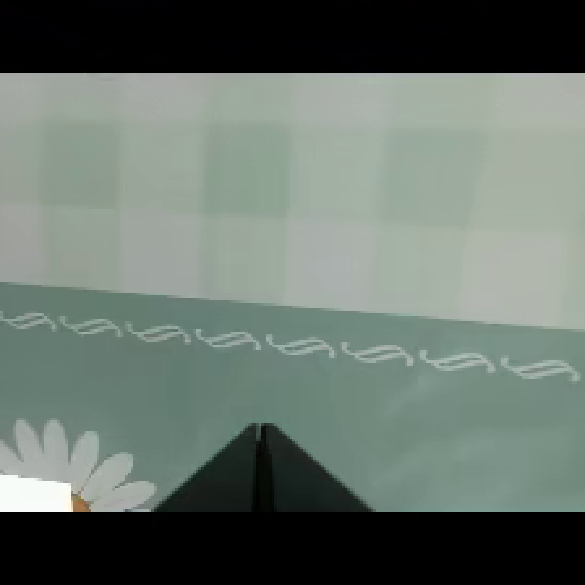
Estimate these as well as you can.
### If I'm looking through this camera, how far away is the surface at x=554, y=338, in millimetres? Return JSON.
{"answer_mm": 268}

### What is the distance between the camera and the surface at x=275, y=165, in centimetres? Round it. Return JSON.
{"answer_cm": 27}

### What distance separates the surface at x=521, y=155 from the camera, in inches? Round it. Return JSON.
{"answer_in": 10}

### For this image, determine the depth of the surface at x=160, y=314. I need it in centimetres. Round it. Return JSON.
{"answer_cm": 30}

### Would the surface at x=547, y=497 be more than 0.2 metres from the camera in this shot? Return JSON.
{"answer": true}

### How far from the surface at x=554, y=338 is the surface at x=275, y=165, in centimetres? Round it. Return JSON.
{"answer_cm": 15}

